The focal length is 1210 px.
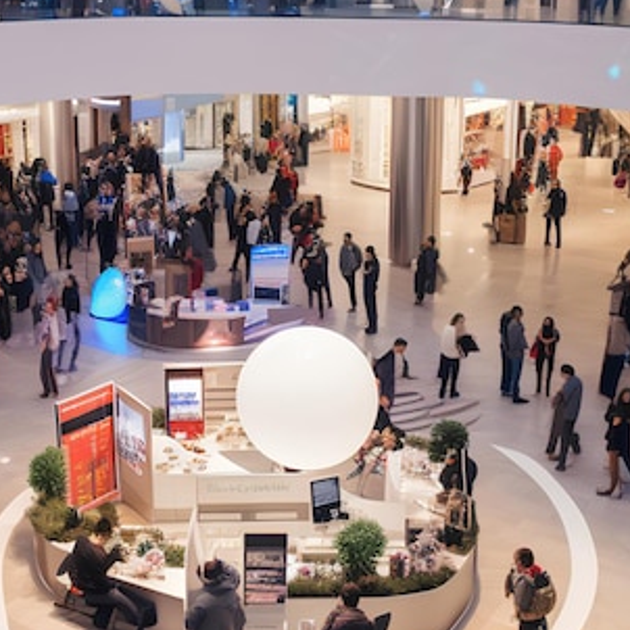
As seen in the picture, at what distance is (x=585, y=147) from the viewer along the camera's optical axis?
3630cm

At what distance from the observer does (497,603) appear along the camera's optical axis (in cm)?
1143

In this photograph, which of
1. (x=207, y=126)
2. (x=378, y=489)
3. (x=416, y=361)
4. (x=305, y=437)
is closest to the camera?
(x=305, y=437)

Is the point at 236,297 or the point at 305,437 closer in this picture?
the point at 305,437

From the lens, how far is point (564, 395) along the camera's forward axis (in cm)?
1404

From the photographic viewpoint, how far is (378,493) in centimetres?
1257

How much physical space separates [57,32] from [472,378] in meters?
8.27

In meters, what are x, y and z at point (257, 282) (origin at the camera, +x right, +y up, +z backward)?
(-0.93, 0.52, -19.65)

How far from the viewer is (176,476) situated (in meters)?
12.0

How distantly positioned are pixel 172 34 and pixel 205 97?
16430 mm

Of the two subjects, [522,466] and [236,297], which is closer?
[522,466]

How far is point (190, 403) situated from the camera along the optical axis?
1315cm

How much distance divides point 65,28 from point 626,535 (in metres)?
11.5

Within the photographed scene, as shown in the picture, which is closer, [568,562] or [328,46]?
[568,562]

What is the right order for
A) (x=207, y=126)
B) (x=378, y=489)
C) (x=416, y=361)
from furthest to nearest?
1. (x=207, y=126)
2. (x=416, y=361)
3. (x=378, y=489)

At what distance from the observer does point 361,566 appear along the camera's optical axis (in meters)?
10.6

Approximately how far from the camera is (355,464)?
42.4ft

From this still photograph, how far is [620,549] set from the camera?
12.4 metres

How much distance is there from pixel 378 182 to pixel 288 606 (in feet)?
73.8

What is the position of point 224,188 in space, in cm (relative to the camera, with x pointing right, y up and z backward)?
(-186, 258, -2486)

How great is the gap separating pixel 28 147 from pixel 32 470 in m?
19.5

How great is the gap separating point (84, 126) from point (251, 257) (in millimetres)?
14195

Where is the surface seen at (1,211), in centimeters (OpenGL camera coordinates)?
(-544, 179, -2086)
